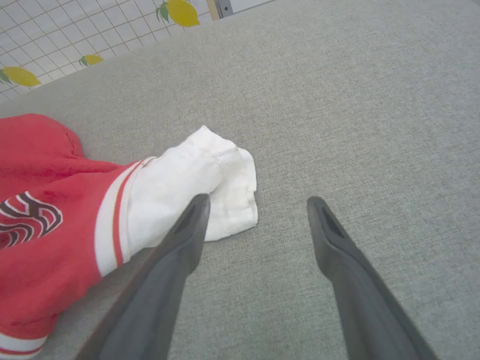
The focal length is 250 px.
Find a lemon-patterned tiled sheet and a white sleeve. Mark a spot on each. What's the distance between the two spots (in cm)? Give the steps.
Lemon-patterned tiled sheet: pixel (7, 44), depth ≈ 70.4 cm
White sleeve: pixel (207, 166), depth ≈ 16.2 cm
Gap across the image ≈ 81.0 cm
Depth gap = 70.4 − 16.2 = 54.2 cm
Straight-line distance = √(gap across the image² + depth gap²) = √(81.0² + 54.2²) = 97.5 cm
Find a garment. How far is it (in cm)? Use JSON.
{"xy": [45, 214], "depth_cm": 17.7}
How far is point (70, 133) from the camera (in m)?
0.252
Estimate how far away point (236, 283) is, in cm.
15.7
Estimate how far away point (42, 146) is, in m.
0.229
